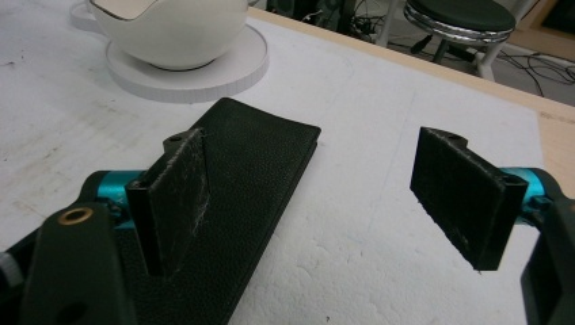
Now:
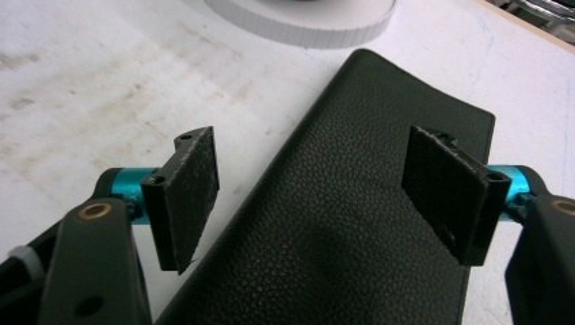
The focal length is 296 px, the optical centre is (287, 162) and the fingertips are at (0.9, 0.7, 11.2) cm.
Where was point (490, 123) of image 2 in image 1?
[315, 135]
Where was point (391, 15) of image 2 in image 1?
[264, 68]
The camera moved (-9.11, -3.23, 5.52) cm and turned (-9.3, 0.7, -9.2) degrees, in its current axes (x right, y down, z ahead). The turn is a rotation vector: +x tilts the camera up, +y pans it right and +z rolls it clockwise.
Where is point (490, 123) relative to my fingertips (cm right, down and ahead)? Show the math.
Match in image 1: (315, 135)
Lens distortion: small
Without the rotation = (315, 135) rotated by (9.3, -0.7, 9.2) degrees = (320, 90)
Parallax in x = 320 - 490 = -170 px
Pixels from centre = 320 - 287 = 33 px
Depth = (focal length * move right - pixels from centre * move ahead) / parallax = (296 * (-9.11) - 33 * 5.52) / (-170) = (-2696.56 - 182.16) / (-170) = -2878.72 / (-170) = 16.9 cm
Right of the camera = (x - centre x) * depth / focal length = (490 - 287) * 16.9 / 296 = 11.6 cm
Down from the camera = (y - centre y) * depth / focal length = (123 - 162) * 16.9 / 296 = -2.2 cm
Offset = (right, down, depth) - fingertips = (11.6, -2.2, 16.9) - (0.9, 0.7, 11.2) = (10.7, -2.9, 5.7) cm
Between the fingers? no
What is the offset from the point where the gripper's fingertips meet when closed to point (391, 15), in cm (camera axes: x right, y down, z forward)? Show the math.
Match in image 1: (264, 68)
Lens distortion: small
Without the rotation = (264, 68) rotated by (9.3, -0.7, 9.2) degrees = (279, 9)
Parallax in x = 279 - 391 = -112 px
Pixels from centre = 279 - 287 = -8 px
Depth = (focal length * move right - pixels from centre * move ahead) / parallax = (296 * (-9.11) - (-8) * 5.52) / (-112) = (-2696.56 - (-44.16)) / (-112) = -2652.4 / (-112) = 23.7 cm
Right of the camera = (x - centre x) * depth / focal length = (391 - 287) * 23.7 / 296 = 8.3 cm
Down from the camera = (y - centre y) * depth / focal length = (15 - 162) * 23.7 / 296 = -11.8 cm
Offset = (right, down, depth) - fingertips = (8.3, -11.8, 23.7) - (0.9, 0.7, 11.2) = (7.4, -12.5, 12.5) cm
Between the fingers? no
